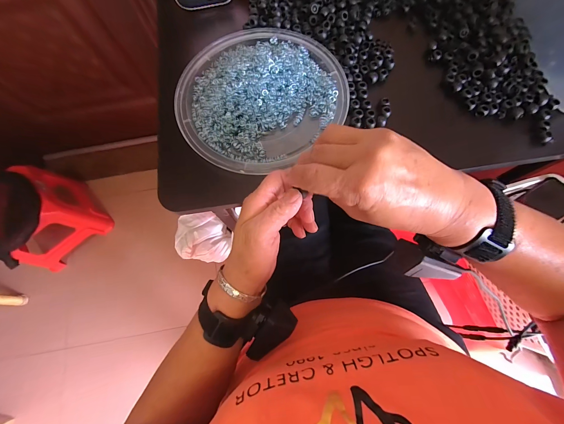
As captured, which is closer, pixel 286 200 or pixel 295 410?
pixel 295 410

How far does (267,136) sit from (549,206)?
59.6cm

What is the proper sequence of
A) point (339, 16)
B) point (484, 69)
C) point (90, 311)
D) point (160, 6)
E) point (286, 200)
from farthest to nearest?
point (90, 311), point (160, 6), point (339, 16), point (484, 69), point (286, 200)

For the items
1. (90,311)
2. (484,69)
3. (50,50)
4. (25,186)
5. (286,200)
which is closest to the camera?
(286,200)

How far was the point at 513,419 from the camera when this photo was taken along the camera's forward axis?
160mm

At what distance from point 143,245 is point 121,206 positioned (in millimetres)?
214

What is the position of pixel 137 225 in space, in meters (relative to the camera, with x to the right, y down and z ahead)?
(-0.683, 0.063, 1.191)

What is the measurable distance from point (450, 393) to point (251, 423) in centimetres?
14.4

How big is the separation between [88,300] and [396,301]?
1.295 metres

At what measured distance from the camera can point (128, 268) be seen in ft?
3.937

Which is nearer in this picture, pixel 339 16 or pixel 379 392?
pixel 379 392

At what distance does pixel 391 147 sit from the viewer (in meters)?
0.176

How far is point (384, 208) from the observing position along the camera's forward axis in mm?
184

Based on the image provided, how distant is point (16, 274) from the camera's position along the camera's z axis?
109.5cm

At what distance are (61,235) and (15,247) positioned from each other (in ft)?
1.146

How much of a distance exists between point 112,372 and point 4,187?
0.883m

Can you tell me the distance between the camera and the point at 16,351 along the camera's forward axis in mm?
1171

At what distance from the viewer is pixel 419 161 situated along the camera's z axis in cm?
19.0

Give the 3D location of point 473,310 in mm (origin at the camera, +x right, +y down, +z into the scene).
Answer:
(410, 211, 541)

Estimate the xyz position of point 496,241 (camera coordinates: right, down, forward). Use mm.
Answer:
(174, 24, 205)

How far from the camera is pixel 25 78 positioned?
34.41 inches

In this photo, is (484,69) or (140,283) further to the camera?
(140,283)

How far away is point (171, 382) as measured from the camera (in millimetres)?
250
